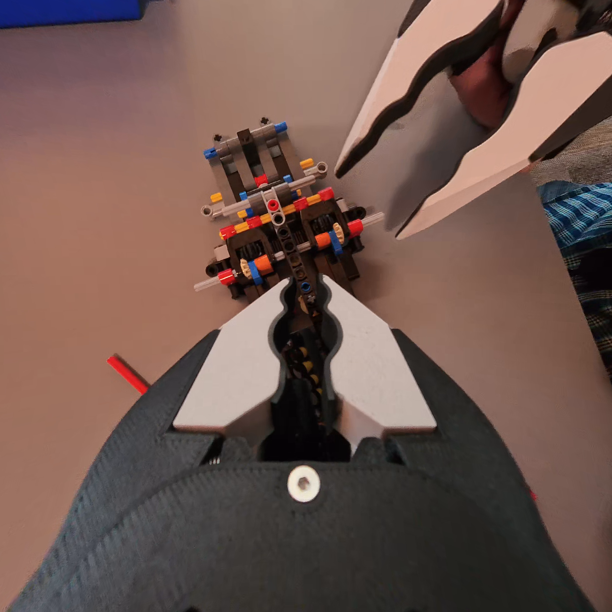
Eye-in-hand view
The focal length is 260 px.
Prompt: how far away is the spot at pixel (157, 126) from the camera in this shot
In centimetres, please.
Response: It's about 17.9 centimetres away.

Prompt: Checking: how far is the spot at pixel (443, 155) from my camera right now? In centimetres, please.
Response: That's 18.9 centimetres.

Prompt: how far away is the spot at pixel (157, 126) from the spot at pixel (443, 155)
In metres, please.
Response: ~0.205 metres

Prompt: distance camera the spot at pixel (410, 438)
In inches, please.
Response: Roughly 2.4 inches from the viewpoint.

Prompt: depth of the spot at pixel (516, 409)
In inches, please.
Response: Looks like 6.7 inches.

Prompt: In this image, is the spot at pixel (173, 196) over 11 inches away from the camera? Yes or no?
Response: No.

